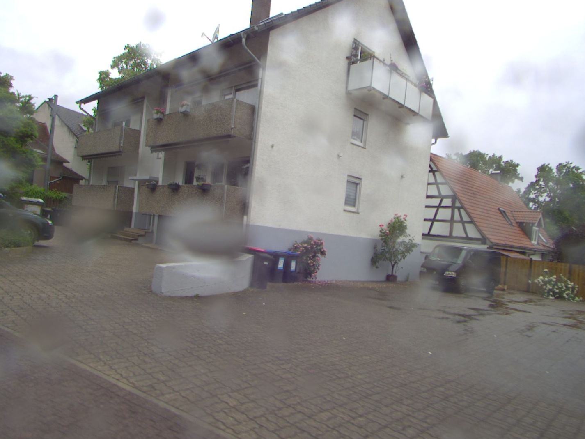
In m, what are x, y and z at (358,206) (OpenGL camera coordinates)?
(2.89, 0.55, -17.86)

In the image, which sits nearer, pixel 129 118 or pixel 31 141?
pixel 31 141

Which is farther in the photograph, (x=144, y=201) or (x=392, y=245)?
(x=392, y=245)

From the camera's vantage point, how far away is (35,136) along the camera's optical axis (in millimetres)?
8976

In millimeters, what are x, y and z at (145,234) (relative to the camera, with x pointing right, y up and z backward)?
(-6507, -643, -17940)

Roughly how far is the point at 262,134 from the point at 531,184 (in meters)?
63.6

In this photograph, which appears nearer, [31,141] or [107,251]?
[31,141]

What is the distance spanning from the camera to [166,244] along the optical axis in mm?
18394

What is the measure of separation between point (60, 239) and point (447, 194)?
23209 mm

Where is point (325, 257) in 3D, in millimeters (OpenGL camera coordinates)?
(1273, -1409, -15504)

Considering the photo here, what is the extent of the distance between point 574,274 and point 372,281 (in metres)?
12.0

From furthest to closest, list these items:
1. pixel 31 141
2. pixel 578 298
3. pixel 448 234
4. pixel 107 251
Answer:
pixel 448 234 > pixel 578 298 > pixel 107 251 > pixel 31 141

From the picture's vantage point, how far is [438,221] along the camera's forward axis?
1104 inches

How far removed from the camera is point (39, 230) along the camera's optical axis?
1103 cm

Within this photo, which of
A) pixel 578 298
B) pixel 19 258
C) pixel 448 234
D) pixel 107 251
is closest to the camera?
pixel 19 258

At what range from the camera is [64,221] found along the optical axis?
25404 mm

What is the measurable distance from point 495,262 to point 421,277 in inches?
170

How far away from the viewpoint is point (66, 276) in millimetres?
7489

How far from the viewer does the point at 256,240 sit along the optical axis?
13.7 meters

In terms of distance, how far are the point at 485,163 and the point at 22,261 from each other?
66169 millimetres

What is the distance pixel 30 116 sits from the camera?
9.19m

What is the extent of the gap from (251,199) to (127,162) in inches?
475

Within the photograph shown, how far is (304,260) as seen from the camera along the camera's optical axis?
1460 centimetres
